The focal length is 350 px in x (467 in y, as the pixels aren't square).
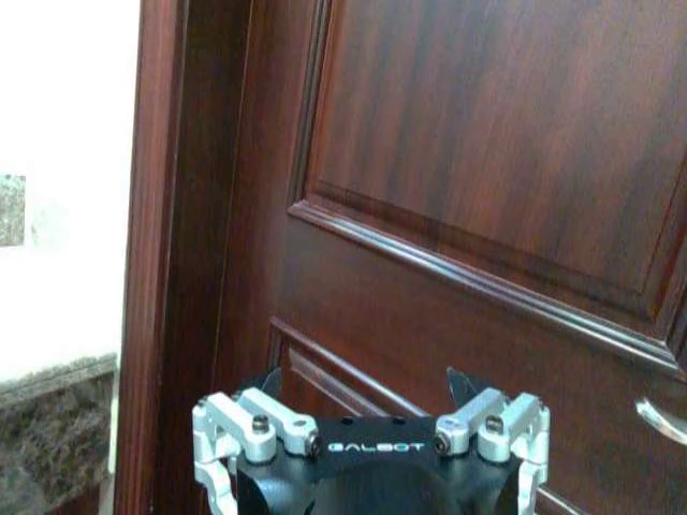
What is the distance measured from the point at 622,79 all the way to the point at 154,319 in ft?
1.933

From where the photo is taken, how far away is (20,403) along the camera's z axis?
46.2 centimetres

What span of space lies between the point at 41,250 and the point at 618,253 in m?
0.886

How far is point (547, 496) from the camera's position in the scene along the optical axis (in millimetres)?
356

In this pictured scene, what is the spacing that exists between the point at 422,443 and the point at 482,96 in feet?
1.038

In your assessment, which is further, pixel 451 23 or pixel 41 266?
pixel 41 266

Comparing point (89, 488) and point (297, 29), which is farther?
point (89, 488)

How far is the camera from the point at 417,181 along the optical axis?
16.04 inches

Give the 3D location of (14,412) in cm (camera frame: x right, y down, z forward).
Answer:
(-44.4, 15.0, 45.8)

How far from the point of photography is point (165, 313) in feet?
1.669

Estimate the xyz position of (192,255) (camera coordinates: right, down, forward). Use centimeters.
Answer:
(-23.6, -0.7, 52.3)

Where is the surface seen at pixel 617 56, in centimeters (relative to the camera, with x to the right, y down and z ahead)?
(23.9, -13.7, 31.1)

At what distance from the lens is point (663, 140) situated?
298 millimetres

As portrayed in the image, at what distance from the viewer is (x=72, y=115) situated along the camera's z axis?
0.601 meters

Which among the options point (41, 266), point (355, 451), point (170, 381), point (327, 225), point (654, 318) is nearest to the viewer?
point (355, 451)

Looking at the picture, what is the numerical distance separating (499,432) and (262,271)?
440 mm

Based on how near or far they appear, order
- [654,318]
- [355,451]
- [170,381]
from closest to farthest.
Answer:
[355,451] → [654,318] → [170,381]

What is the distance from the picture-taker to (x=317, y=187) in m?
0.477

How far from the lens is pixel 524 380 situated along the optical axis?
1.184 ft

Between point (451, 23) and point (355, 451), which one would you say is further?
point (451, 23)

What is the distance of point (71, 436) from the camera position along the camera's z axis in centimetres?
52.8

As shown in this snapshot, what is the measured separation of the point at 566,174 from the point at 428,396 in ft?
0.751

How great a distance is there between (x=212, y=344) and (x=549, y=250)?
1.659ft
